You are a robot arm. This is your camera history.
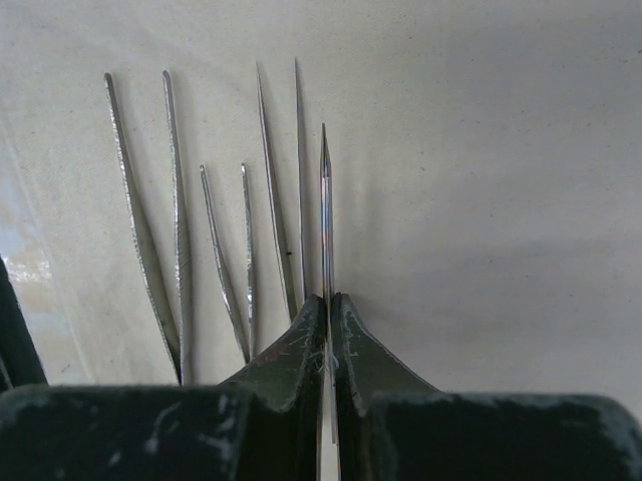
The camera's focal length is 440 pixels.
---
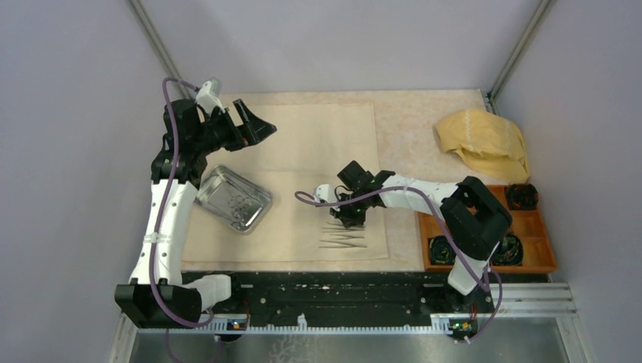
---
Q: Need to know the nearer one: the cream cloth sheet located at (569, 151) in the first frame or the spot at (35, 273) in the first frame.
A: the cream cloth sheet located at (569, 151) in the first frame
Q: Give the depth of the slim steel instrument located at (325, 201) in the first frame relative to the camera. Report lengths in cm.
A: approximately 14.6cm
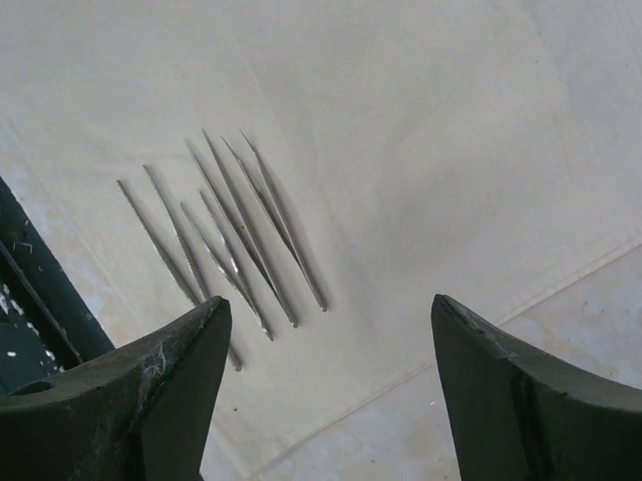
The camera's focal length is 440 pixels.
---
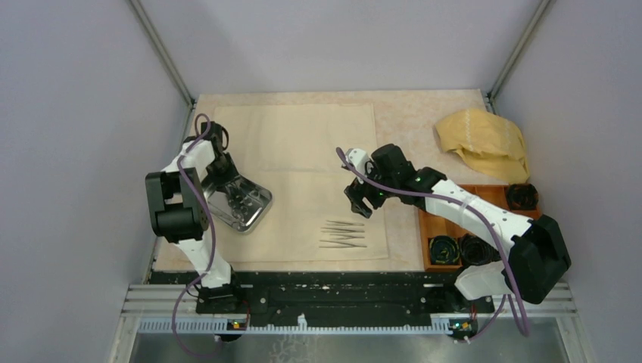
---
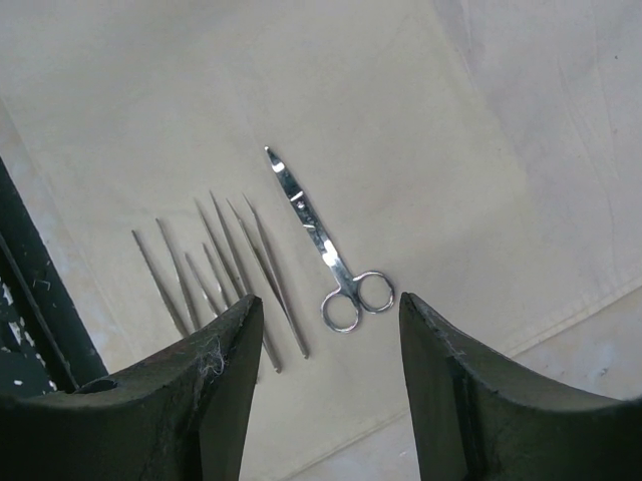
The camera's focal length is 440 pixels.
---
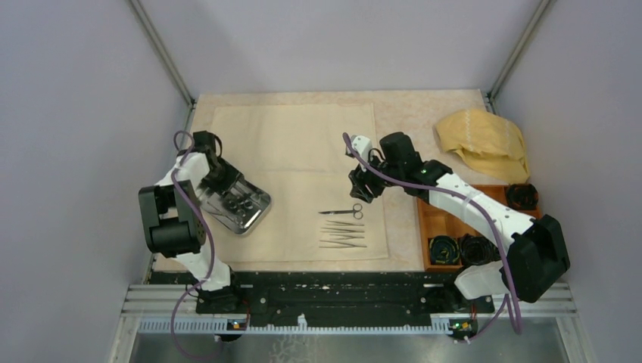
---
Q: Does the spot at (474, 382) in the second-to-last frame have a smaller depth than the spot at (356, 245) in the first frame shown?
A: yes
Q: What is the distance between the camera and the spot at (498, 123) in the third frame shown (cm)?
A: approximately 24.7cm
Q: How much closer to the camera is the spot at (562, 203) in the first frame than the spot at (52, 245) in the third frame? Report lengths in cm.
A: 15.2cm
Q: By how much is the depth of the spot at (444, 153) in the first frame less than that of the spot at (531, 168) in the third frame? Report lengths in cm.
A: 11.2cm
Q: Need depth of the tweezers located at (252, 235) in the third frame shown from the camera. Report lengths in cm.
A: approximately 26.9cm
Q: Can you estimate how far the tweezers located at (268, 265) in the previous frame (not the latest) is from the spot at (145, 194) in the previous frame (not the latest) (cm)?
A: approximately 10.2cm
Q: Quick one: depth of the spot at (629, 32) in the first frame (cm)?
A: approximately 11.7cm
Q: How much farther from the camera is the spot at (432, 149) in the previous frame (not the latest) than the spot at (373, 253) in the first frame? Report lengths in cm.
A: 13.9cm
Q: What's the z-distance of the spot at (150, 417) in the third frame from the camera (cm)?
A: approximately 8.6cm
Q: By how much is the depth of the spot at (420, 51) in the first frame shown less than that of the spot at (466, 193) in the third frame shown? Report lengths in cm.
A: 12.6cm
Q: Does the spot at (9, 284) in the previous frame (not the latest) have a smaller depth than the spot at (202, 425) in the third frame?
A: no
